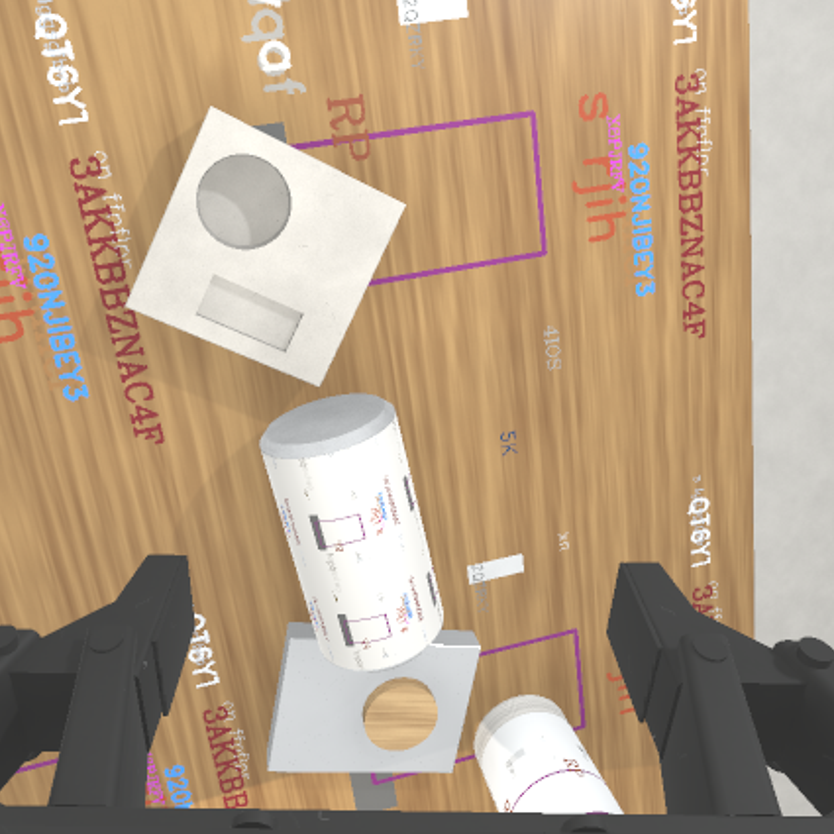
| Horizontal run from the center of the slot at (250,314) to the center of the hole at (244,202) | 2.0 in |
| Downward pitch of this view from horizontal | 67° |
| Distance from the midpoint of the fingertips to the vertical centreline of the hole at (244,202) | 2.6 in |
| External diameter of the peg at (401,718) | 1.6 in |
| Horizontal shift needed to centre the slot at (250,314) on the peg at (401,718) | 9.6 in |
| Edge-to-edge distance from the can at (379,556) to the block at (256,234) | 0.5 in |
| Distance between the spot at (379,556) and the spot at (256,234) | 6.3 in |
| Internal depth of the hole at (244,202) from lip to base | 0.8 in |
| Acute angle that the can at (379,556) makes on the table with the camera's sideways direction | 78° |
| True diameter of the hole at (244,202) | 1.6 in |
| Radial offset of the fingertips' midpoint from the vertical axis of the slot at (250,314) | 1.0 in |
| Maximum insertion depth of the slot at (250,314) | 0.2 in |
